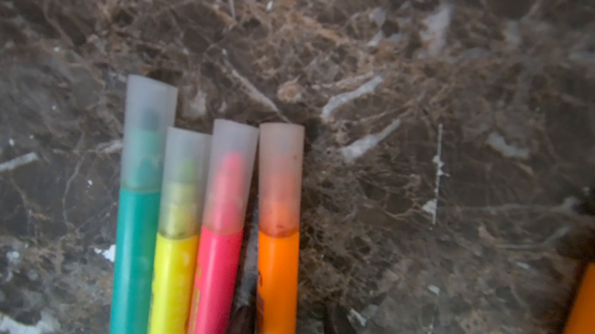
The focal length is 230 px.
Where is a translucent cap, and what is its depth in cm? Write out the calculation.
Pixel: (281, 169)
Edge pixels: (258, 179), (301, 180)
Size in the image = √((301 - 258)² + (180 - 179)²) = 43 px
Real size ≈ 1.5 cm
Depth = focal length × real size / size in the image = 230 × 1.5 / 43 = 8.0 cm
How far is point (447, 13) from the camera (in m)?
0.078
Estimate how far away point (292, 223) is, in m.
0.079
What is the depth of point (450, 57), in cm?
8.0
